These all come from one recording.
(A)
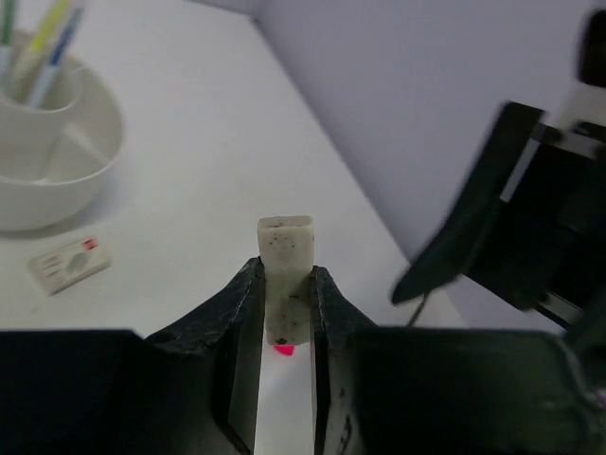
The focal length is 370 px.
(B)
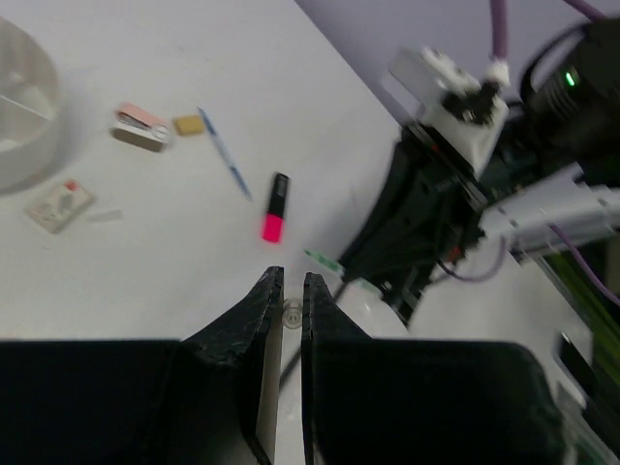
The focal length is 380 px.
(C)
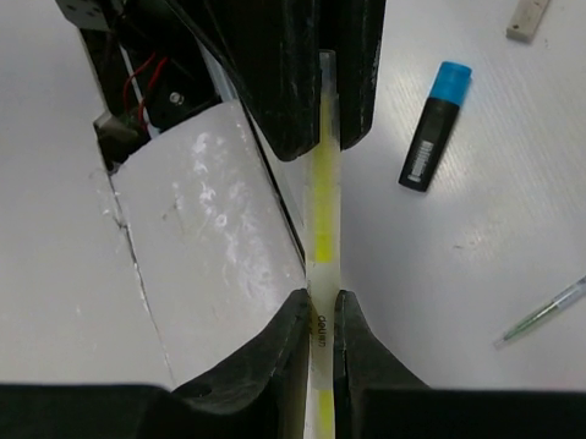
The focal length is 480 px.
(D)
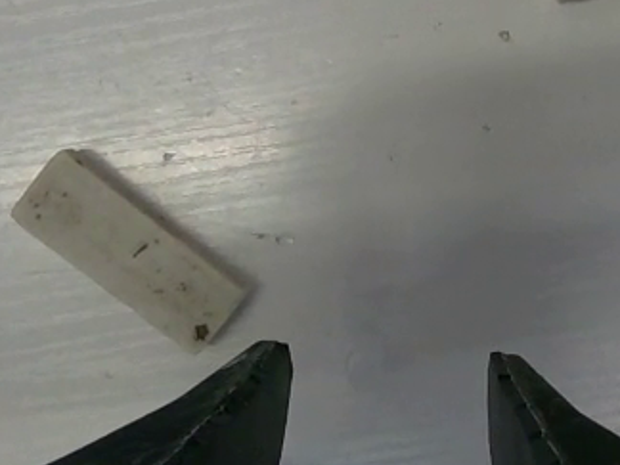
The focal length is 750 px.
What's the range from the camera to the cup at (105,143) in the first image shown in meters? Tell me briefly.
Roughly 0.329 metres.

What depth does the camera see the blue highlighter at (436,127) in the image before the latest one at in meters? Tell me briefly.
Looks like 0.371 metres.

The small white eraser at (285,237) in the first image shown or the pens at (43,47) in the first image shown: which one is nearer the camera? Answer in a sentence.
It's the small white eraser.

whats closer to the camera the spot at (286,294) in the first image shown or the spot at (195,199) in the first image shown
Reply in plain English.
The spot at (286,294) in the first image shown, by the look of it.

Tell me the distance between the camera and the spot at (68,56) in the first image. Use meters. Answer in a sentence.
The spot at (68,56) in the first image sits about 0.315 metres away.

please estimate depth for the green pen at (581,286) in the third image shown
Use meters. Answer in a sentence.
Its depth is about 0.329 metres.

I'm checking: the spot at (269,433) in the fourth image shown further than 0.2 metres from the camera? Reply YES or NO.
NO.

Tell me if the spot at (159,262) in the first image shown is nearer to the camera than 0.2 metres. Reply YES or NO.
NO.

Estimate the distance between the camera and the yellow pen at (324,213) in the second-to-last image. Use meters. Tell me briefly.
0.128 metres from the camera.

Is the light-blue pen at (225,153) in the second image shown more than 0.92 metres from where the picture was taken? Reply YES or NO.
NO.

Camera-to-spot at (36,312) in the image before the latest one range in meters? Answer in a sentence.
It's 0.483 metres away.

